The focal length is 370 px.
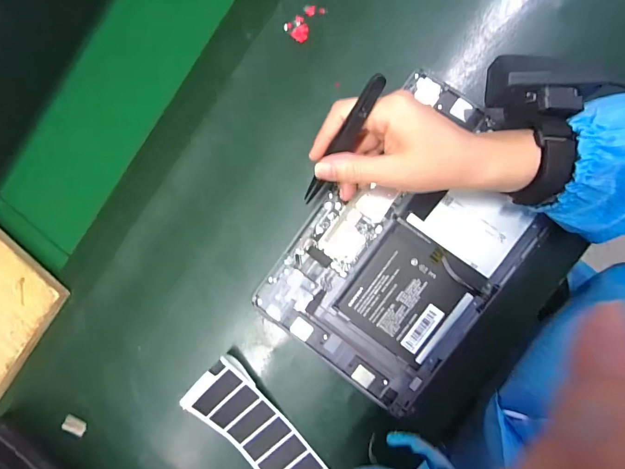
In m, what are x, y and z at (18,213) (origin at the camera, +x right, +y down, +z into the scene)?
(-0.313, -0.022, 0.390)

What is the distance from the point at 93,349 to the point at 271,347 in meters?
0.182

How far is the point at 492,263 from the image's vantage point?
1.015ft

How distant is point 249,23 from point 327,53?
8.2 cm

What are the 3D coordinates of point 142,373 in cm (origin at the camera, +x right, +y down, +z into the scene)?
(-17.1, 14.0, 36.8)

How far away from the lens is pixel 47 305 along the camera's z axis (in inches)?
14.37

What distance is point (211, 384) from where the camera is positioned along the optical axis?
13.28 inches

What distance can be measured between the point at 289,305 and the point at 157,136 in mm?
212

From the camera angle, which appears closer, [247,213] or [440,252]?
[440,252]

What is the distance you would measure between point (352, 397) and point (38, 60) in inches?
20.61

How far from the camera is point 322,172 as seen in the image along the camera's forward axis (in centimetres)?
25.4

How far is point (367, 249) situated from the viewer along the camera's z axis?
0.324 m

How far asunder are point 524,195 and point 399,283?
11.7cm

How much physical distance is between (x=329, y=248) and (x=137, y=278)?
0.629ft

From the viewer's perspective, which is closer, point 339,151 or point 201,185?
point 339,151

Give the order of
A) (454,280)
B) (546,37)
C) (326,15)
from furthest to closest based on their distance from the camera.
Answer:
(546,37), (326,15), (454,280)

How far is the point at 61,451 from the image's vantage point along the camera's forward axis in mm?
369

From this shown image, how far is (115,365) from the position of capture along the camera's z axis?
1.216 ft

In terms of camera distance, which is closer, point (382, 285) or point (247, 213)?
point (382, 285)

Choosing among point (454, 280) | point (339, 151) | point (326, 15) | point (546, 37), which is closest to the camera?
point (339, 151)

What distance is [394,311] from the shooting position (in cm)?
31.9

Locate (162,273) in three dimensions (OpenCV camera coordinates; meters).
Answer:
(-0.147, 0.038, 0.360)

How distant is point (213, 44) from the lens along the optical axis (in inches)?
14.15
